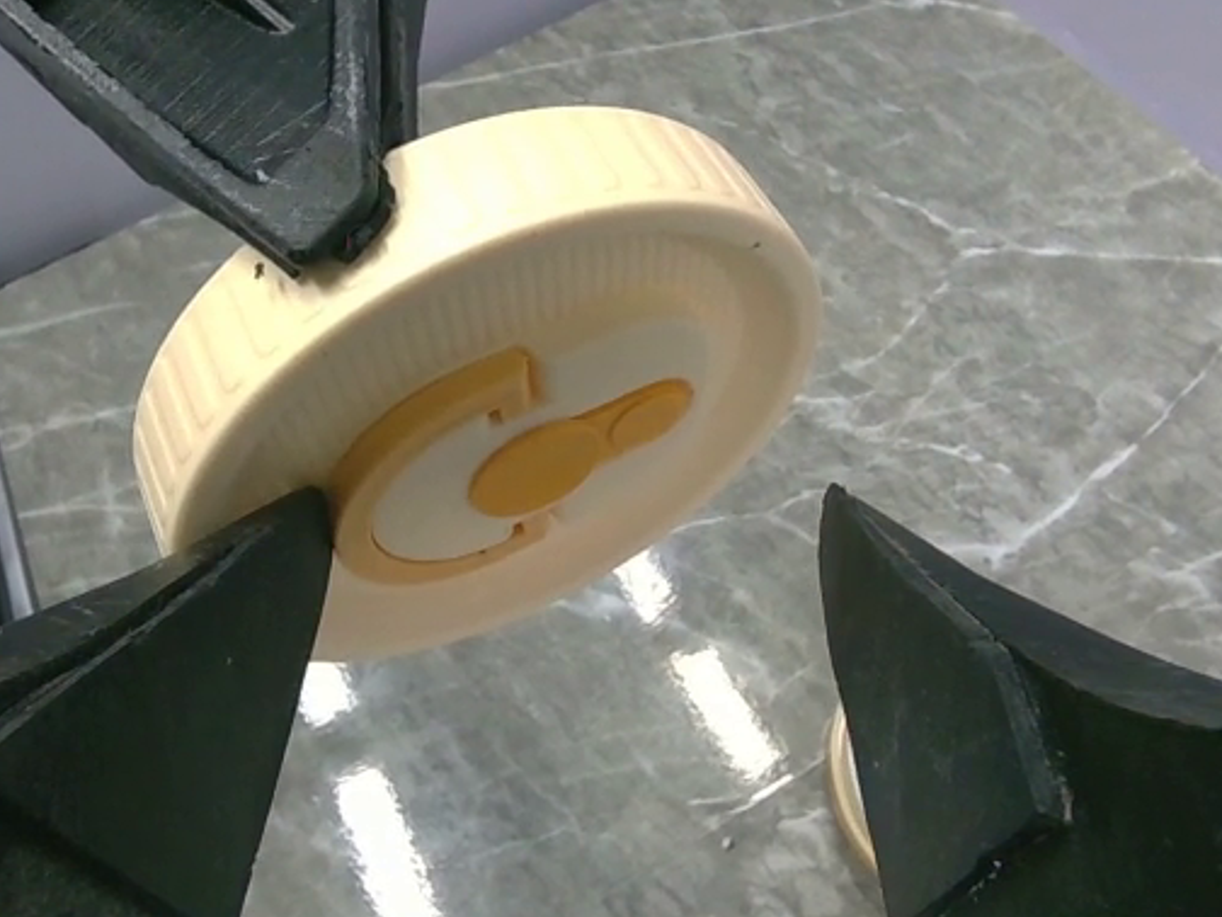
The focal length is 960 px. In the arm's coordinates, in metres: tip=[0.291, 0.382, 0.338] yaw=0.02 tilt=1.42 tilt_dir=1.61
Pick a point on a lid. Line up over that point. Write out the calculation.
Lid: at (570, 335)
Spot straight below the gripper: (675, 809)
Error right in the picture: about 0.003 m
Error up in the picture: about 0.017 m
Picture right, in the arm's axes = (cos(yaw), sin(yaw)) = (cos(0.02), sin(0.02)) = (1.000, 0.020)
Picture up, in the arm's axes = (-sin(yaw), cos(yaw)) = (-0.020, 1.000)
Move = error right * picture right + error up * picture up = 0.003 * (1.000, 0.020) + 0.017 * (-0.020, 1.000) = (0.003, 0.017) m
Target = tip + move = (0.291, 0.382) + (0.003, 0.017) = (0.294, 0.399) m
Distance to move = sqrt(0.003^2 + 0.017^2) = 0.017 m
Lined up to begin with (within 0.02 m)? 0.017 < 0.02, so yes
